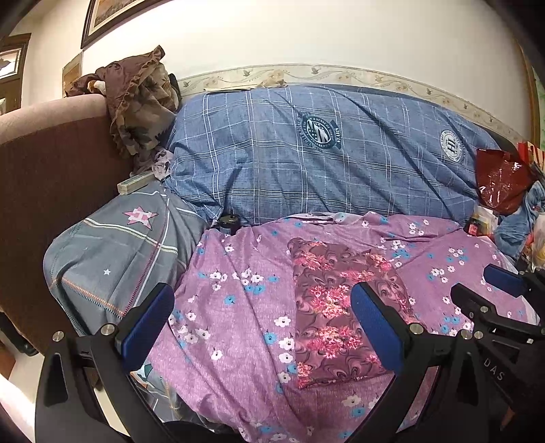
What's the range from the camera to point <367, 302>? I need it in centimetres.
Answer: 9.0
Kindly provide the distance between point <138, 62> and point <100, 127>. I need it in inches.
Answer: 10.9
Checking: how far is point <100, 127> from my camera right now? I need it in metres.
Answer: 0.454
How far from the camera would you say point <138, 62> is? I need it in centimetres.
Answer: 47.5
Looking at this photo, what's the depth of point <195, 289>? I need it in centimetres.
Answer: 39.0
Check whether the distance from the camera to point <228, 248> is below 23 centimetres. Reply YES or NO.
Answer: NO
